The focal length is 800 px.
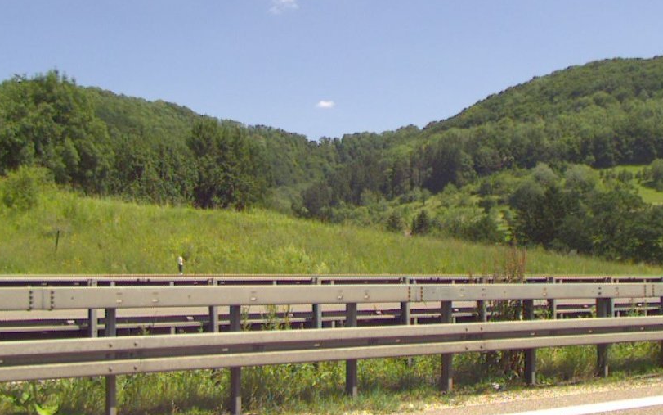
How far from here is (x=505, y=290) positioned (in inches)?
376

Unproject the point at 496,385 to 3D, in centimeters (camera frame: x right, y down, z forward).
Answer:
(188, 197, 935)

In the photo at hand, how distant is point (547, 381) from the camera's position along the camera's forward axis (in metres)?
9.48

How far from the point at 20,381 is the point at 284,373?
2.51m

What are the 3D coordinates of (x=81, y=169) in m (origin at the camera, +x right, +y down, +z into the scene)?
(-17.76, -2.58, 55.91)

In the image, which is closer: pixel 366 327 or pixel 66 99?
pixel 366 327

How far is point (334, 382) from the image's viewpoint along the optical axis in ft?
28.0

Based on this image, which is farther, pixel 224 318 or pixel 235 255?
pixel 235 255

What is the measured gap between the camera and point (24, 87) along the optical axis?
179 feet

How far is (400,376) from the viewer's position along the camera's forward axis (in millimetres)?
8980

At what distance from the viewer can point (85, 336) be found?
640 cm

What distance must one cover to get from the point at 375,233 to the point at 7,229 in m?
16.8

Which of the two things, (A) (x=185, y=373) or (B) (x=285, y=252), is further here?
(B) (x=285, y=252)

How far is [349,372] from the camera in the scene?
8515mm

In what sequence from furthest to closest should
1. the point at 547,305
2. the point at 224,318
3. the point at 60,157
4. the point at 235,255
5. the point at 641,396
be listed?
the point at 60,157 > the point at 235,255 > the point at 547,305 > the point at 641,396 > the point at 224,318

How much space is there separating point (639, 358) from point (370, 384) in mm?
4689

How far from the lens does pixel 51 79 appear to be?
57426 mm

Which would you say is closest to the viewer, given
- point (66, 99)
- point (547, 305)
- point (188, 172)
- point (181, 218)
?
point (547, 305)

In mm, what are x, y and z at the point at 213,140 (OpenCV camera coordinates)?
(-10444, -5665, 70571)

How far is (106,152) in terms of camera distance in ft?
188

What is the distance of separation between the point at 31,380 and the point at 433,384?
4.29m

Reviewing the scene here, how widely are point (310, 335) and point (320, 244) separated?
1107 inches

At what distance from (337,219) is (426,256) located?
6276 mm
